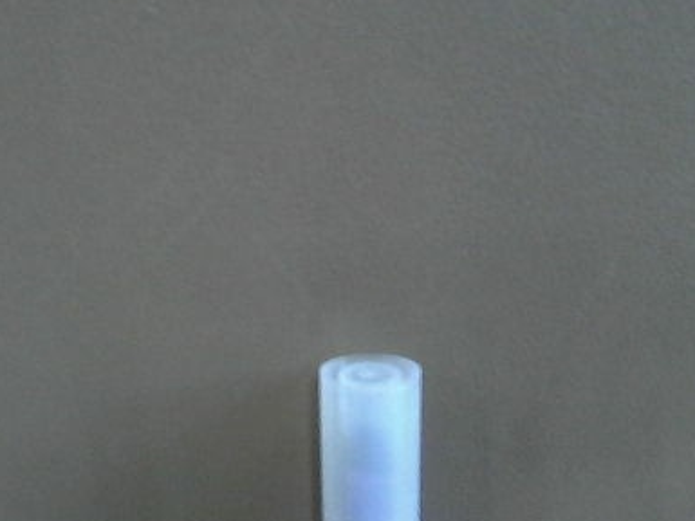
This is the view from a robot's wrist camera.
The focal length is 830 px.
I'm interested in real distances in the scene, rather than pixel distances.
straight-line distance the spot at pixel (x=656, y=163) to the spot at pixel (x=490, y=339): 4 cm
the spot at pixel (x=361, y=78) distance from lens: 13 cm
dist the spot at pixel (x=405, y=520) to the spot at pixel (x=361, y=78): 7 cm
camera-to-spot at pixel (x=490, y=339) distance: 14 cm
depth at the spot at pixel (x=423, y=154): 13 cm
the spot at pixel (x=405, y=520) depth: 13 cm
